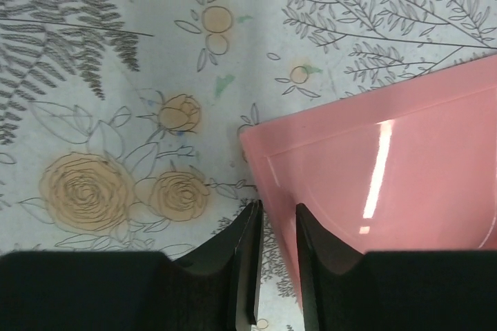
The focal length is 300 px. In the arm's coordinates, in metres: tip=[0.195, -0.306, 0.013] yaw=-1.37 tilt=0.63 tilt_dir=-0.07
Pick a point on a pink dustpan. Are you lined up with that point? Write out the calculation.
Pink dustpan: pixel (411, 162)
Where the gripper would land if it went straight down: (276, 205)
Gap right in the picture ≈ 0.072 m
Gap up in the picture ≈ 0.019 m
Picture right, in the arm's axes = (cos(yaw), sin(yaw)) = (cos(-1.37), sin(-1.37)) = (0.199, -0.980)
Picture up, in the arm's axes = (-sin(yaw), cos(yaw)) = (0.980, 0.199)
Move = gap right · picture right + gap up · picture up = 0.072 · (0.199, -0.980) + 0.019 · (0.980, 0.199) = (0.033, -0.067) m
New position = tip + move = (0.195, -0.306) + (0.033, -0.067) = (0.228, -0.373) m
Distance to move = √(0.033² + (-0.067)²) = 0.075 m
Lined up (within 0.02 m)? 0.075 ≥ 0.02, so no
